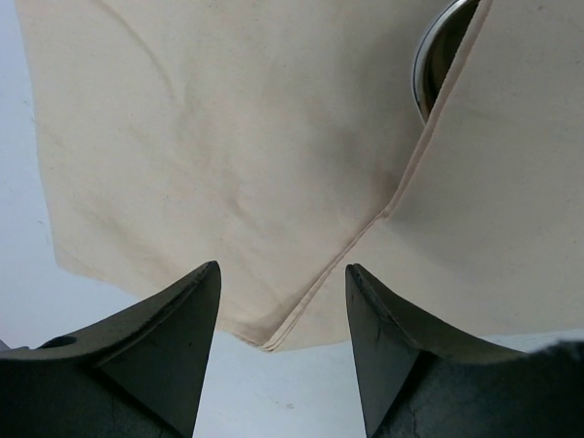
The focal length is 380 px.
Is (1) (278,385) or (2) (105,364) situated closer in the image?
(2) (105,364)

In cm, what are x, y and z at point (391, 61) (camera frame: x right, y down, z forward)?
(4.9, -7.7, 18.7)

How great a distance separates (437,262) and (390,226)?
0.123 ft

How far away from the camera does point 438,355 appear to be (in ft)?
0.199

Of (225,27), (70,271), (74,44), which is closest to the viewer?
(225,27)

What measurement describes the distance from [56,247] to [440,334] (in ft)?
1.092

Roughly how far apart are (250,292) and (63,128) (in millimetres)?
171

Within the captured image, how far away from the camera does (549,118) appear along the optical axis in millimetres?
180

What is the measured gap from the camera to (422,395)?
0.193 feet

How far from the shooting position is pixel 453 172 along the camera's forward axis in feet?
0.672

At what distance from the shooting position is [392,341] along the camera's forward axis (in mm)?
78

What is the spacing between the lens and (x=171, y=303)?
0.099m

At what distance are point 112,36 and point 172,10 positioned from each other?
0.042m

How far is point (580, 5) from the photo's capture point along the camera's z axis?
15.7cm

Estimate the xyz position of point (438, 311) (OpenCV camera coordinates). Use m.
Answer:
(0.098, 0.062, 0.255)

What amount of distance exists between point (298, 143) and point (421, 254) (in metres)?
0.100

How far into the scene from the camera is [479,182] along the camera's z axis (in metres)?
0.204

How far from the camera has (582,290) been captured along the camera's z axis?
0.223 meters

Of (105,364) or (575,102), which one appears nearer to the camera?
(105,364)

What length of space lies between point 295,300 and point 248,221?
0.235 feet

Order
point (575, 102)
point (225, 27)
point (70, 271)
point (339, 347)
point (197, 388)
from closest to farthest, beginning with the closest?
point (197, 388)
point (575, 102)
point (225, 27)
point (339, 347)
point (70, 271)

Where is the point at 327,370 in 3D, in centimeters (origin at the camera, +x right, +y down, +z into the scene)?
(2.9, 12.6, 31.6)

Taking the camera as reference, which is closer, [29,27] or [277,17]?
[277,17]
